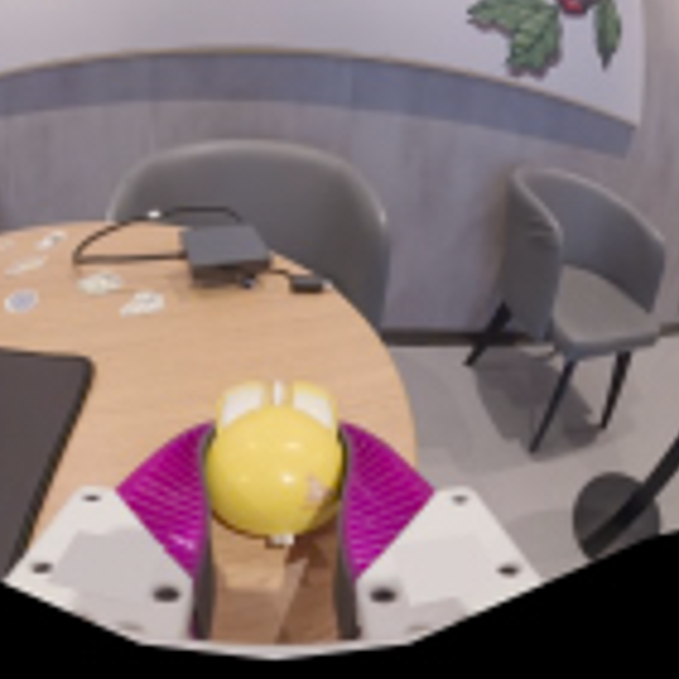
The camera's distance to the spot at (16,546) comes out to 0.13 meters.
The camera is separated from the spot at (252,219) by 1.06 meters.
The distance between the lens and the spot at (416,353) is 1.73 meters.
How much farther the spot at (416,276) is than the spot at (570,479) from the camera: 0.34 meters.
